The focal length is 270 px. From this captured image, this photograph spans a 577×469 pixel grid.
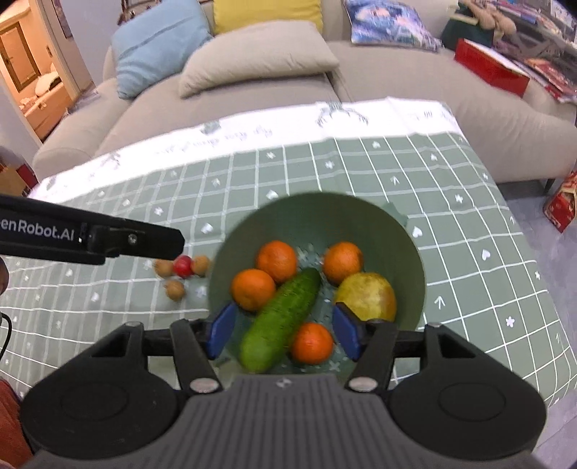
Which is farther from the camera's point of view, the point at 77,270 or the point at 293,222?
the point at 77,270

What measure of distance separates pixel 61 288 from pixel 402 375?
0.536m

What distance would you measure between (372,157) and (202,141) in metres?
0.339

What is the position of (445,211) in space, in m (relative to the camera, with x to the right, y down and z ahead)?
(0.231, -0.044, 0.336)

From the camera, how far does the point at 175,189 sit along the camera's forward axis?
0.442 metres

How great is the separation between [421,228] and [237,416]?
0.346m

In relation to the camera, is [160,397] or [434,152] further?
[434,152]

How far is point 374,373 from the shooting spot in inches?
2.42

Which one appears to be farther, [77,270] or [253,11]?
[253,11]

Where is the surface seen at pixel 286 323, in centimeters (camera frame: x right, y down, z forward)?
(0.1, 6.5, 21.4)

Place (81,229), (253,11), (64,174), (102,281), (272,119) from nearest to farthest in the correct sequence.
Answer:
(81,229) → (102,281) → (272,119) → (64,174) → (253,11)

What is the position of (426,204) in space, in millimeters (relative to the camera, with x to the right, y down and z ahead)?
(203, -54, 348)

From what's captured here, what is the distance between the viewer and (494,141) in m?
0.568

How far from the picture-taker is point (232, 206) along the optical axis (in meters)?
0.396

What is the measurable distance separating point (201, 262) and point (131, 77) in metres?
0.960

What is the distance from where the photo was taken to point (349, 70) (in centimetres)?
63.7

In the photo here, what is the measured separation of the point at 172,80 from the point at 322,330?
3.219 ft

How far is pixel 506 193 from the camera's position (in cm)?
77.9

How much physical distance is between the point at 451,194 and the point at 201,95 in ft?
2.174

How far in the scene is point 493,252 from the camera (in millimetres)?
287

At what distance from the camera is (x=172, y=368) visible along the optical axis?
10.64 inches

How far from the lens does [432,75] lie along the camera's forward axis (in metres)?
0.591

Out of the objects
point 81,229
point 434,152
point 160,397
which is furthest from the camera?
point 434,152
